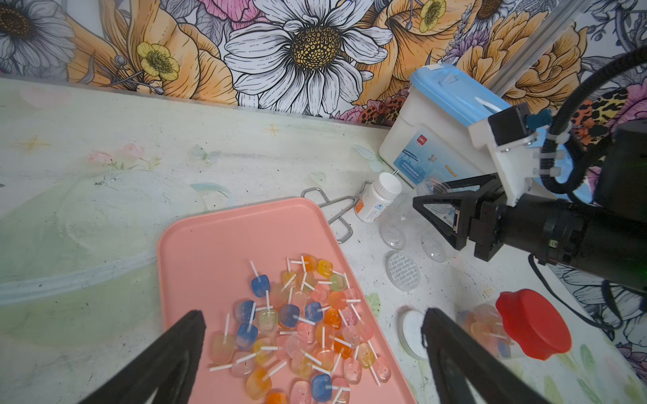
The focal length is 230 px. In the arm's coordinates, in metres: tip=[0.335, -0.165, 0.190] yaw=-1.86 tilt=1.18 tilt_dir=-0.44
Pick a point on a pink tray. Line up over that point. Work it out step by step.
Pink tray: pixel (207, 247)
Where the gripper would land: (255, 364)
Gap right in the image ~ -0.077 m
Gap up in the image ~ 0.111 m
Image right, in the arm's axes = (cos(yaw), sin(yaw)) = (cos(-1.86), sin(-1.86)) = (-0.285, -0.958)
Image up, in the arm's axes = (-sin(yaw), cos(yaw)) = (0.958, -0.285)
Move = gap right * image right + gap up * image up = -0.077 * (-0.285, -0.958) + 0.111 * (0.958, -0.285) = (0.128, 0.042) m
Target = tip + move = (0.335, -0.165) + (0.128, 0.042) = (0.463, -0.123) m
Distance to move = sqrt(0.128**2 + 0.042**2) = 0.135 m
Lined up already (within 0.02 m)? 0.135 >= 0.02, so no
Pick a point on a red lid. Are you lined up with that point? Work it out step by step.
Red lid: pixel (533, 322)
Where the gripper would land: (255, 364)
Gap right in the image ~ 0.294 m
Gap up in the image ~ 0.037 m
Image right, in the arm's axes = (cos(yaw), sin(yaw)) = (cos(-1.86), sin(-1.86)) = (-0.285, -0.958)
Image up, in the arm's axes = (-sin(yaw), cos(yaw)) = (0.958, -0.285)
Move = gap right * image right + gap up * image up = 0.294 * (-0.285, -0.958) + 0.037 * (0.958, -0.285) = (-0.048, -0.292) m
Target = tip + move = (0.335, -0.165) + (-0.048, -0.292) = (0.287, -0.457) m
Distance to move = sqrt((-0.048)**2 + (-0.292)**2) = 0.296 m
Lined up (within 0.02 m)? 0.296 >= 0.02, so no
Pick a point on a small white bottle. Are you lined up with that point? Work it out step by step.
Small white bottle: pixel (378, 197)
Where the gripper would land: (255, 364)
Gap right in the image ~ 0.152 m
Gap up in the image ~ 0.205 m
Image right, in the arm's axes = (cos(yaw), sin(yaw)) = (cos(-1.86), sin(-1.86)) = (-0.285, -0.958)
Image up, in the arm's axes = (-sin(yaw), cos(yaw)) = (0.958, -0.285)
Move = gap right * image right + gap up * image up = 0.152 * (-0.285, -0.958) + 0.205 * (0.958, -0.285) = (0.153, -0.204) m
Target = tip + move = (0.335, -0.165) + (0.153, -0.204) = (0.488, -0.369) m
Distance to move = sqrt(0.153**2 + (-0.204)**2) = 0.255 m
Lined up (within 0.02 m)? 0.255 >= 0.02, so no
